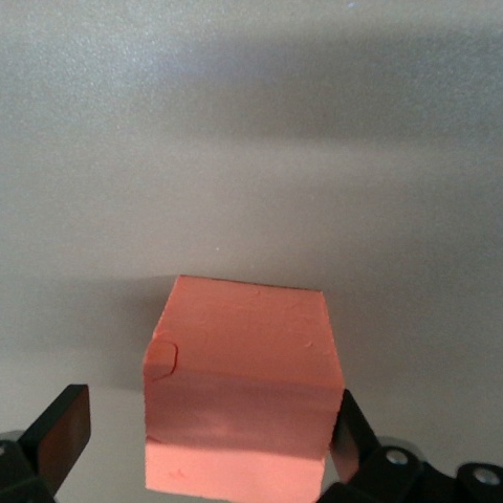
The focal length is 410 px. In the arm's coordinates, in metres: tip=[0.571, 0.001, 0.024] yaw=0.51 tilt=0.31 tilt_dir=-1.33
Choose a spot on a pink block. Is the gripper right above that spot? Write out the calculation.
Pink block: at (244, 379)
Going straight down, the gripper lands at: (209, 409)
Gap right in the picture: about 0.017 m
Gap up in the picture: about 0.038 m
Picture right, in the arm's axes = (cos(yaw), sin(yaw)) = (cos(0.51), sin(0.51)) = (0.873, 0.488)
Picture up, in the arm's axes = (-sin(yaw), cos(yaw)) = (-0.488, 0.873)
Move = gap right * picture right + gap up * picture up = 0.017 * (0.873, 0.488) + 0.038 * (-0.488, 0.873) = (-0.004, 0.041) m
Target = tip + move = (0.571, 0.001) + (-0.004, 0.041) = (0.567, 0.042) m
Length of the move = sqrt((-0.004)^2 + 0.041^2) = 0.041 m
Lined up (within 0.02 m)? 0.041 >= 0.02, so no
